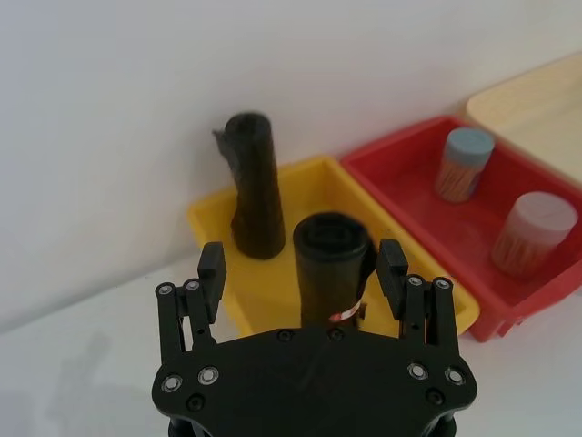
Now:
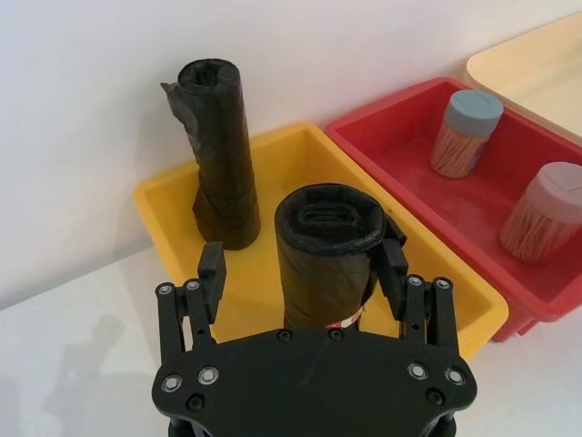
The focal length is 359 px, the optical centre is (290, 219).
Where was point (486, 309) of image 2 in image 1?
[460, 310]
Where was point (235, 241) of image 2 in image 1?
[264, 252]
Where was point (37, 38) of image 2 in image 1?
[132, 104]
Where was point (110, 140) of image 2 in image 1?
[171, 172]
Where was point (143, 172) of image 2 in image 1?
[193, 196]
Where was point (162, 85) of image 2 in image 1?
[213, 132]
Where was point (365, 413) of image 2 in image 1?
on the gripper
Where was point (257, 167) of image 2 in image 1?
[284, 192]
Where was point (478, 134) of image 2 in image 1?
[472, 166]
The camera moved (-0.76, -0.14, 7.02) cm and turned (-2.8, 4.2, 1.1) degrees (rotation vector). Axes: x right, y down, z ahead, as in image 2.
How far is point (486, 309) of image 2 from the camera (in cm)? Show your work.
In image 1: (460, 310)
Lens distortion: small
Corrected for the turn = (460, 310) rotated by (2.8, -4.2, -1.1) degrees = (429, 286)
Parallax in x = 429 - 486 = -57 px
Pixels from centre = 429 - 290 = 139 px
Depth = (focal length * move right - pixels from centre * move ahead) / parallax = (359 * (-0.76) - 139 * 7.02) / (-57) = (-272.84 - 975.78) / (-57) = -1248.62 / (-57) = 21.9 cm
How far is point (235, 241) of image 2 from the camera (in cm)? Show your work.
In image 1: (264, 252)
Lens distortion: small
Corrected for the turn = (264, 252) rotated by (2.8, -4.2, -1.1) degrees = (238, 235)
Parallax in y = 235 - 241 = -6 px, too small to triangulate
Estimated depth ≈ 32.7 cm
